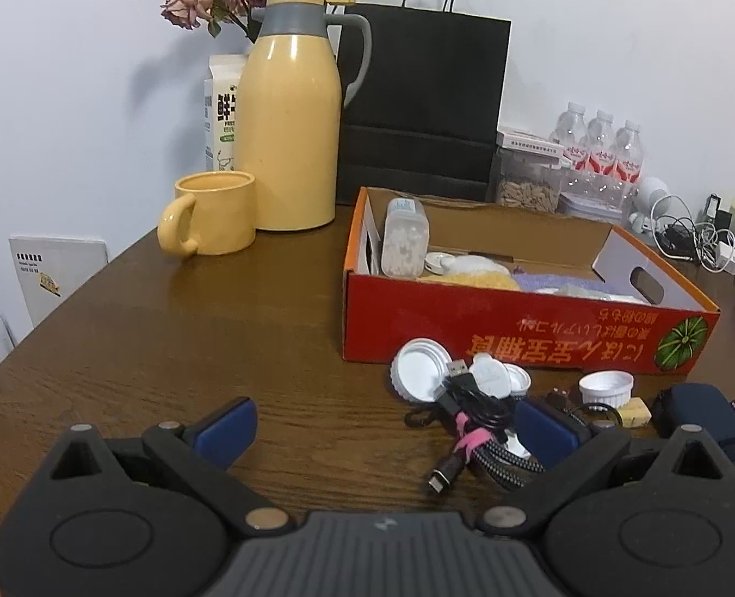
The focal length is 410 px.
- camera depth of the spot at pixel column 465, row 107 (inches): 21.5
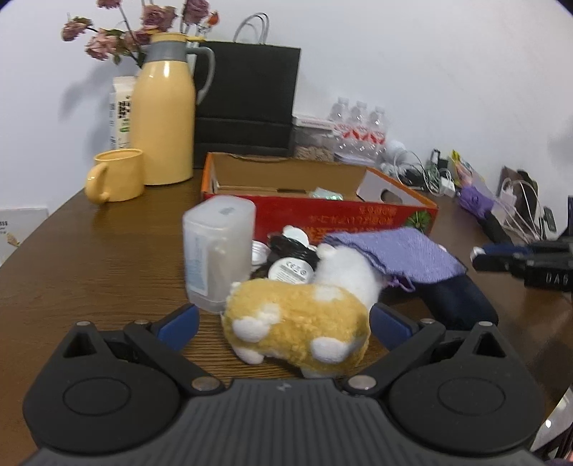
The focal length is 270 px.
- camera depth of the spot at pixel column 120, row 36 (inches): 15.8
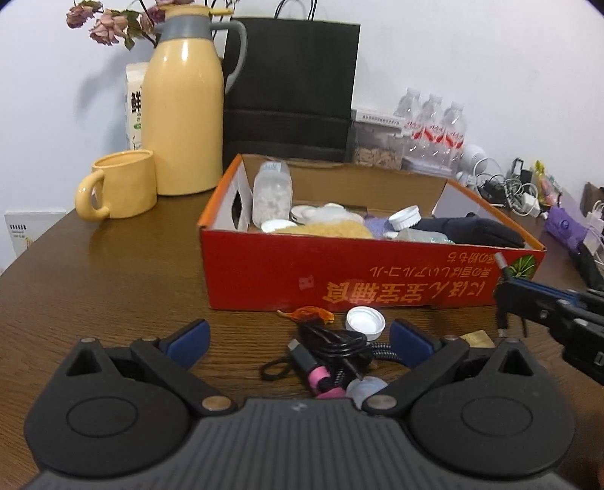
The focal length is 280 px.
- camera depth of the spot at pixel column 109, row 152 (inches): 23.4
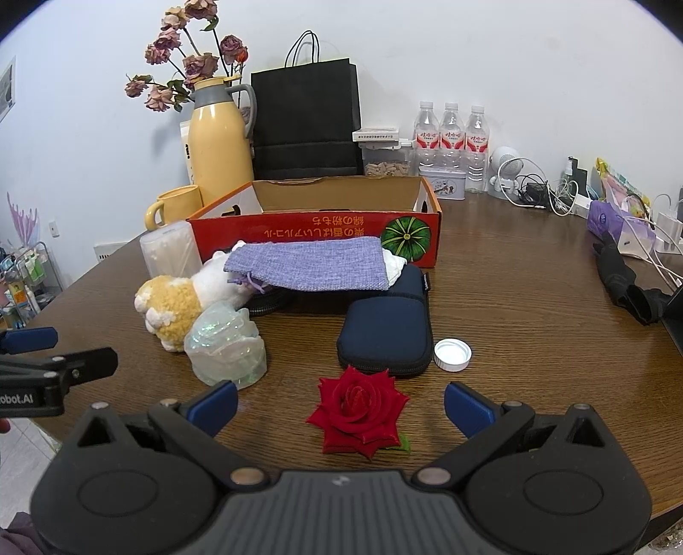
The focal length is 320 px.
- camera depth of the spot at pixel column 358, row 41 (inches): 22.9
